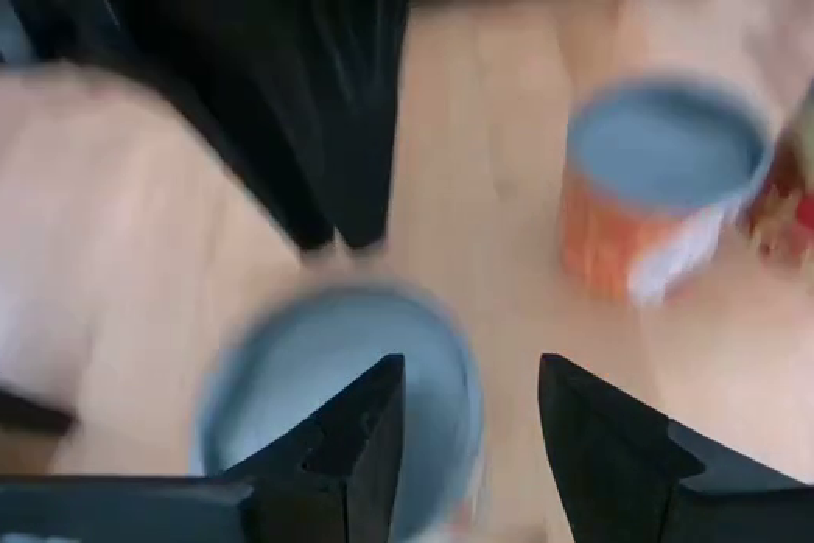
Question: I'd like the distance from the camera to the orange can at x=670, y=147.
Answer: About 0.174 m.

Question: For my lab report, what is the width of the orange can at x=670, y=147?
Answer: Close to 0.061 m.

